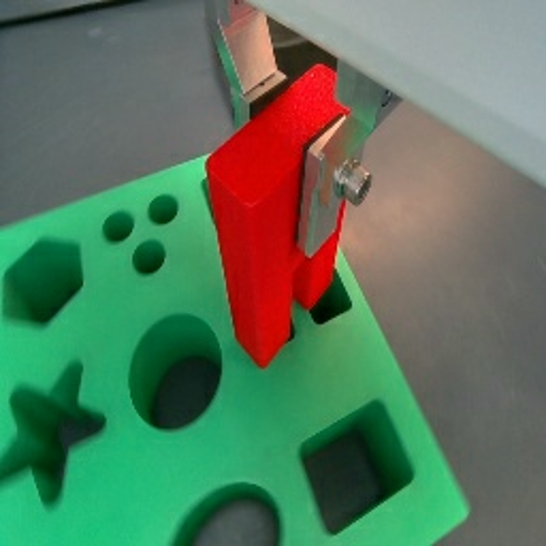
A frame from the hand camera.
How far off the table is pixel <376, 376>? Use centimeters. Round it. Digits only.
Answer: 5
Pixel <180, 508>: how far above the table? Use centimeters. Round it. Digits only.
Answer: 5
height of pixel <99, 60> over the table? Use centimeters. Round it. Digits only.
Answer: 0
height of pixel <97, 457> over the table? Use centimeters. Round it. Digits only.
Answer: 5
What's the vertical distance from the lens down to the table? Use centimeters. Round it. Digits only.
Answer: 23
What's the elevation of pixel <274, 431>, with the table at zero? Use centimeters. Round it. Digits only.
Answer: 5
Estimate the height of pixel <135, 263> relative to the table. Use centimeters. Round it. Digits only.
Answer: 4
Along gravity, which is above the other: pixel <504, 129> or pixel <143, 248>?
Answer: pixel <504, 129>
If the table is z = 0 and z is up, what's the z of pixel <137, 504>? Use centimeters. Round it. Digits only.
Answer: 5
